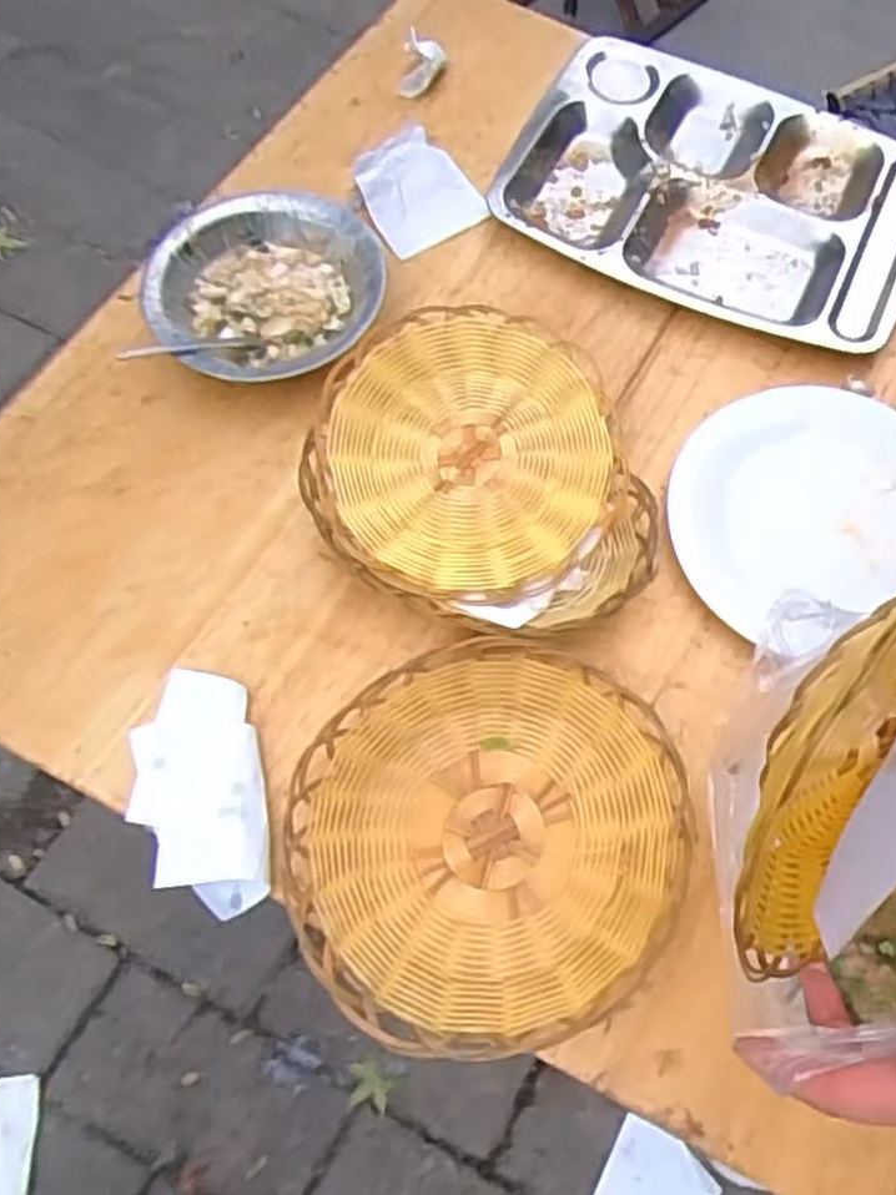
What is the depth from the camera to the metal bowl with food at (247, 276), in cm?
69.6
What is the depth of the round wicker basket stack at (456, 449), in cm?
62.2
